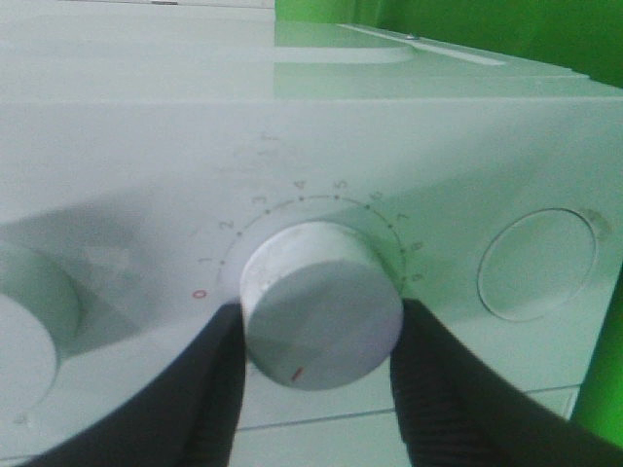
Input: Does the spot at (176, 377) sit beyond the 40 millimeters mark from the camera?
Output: Yes
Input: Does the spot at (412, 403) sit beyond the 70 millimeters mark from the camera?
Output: Yes
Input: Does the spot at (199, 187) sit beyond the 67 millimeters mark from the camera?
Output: Yes
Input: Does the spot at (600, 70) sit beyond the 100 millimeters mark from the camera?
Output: Yes
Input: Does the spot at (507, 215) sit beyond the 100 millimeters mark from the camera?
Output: Yes
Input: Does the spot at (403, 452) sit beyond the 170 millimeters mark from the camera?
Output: No
